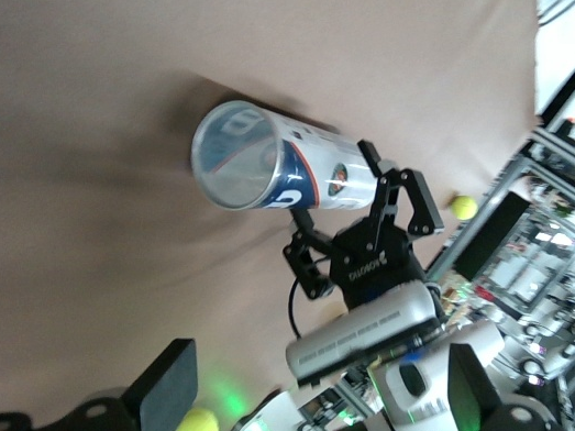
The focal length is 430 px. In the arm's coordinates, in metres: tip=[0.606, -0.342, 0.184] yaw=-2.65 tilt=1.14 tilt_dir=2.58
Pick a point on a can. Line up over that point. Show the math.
Can: pixel (256, 156)
Going straight down, the gripper lands at: (78, 120)
Error right in the picture ≈ 0.073 m
Error up in the picture ≈ -0.055 m
Picture right, in the arm's axes = (cos(yaw), sin(yaw)) = (cos(-2.65), sin(-2.65)) = (-0.882, -0.472)
Picture up, in the arm's axes = (-sin(yaw), cos(yaw)) = (0.472, -0.882)
Move = error right × picture right + error up × picture up = 0.073 × (-0.882, -0.472) + (-0.055) × (0.472, -0.882) = (-0.090, 0.014) m
Goal = tip + move = (0.606, -0.342) + (-0.090, 0.014) = (0.516, -0.328) m
Distance to move = √((-0.090)² + 0.014²) = 0.091 m
Lined up before moving (within 0.02 m)? 0.091 ≥ 0.02, so no
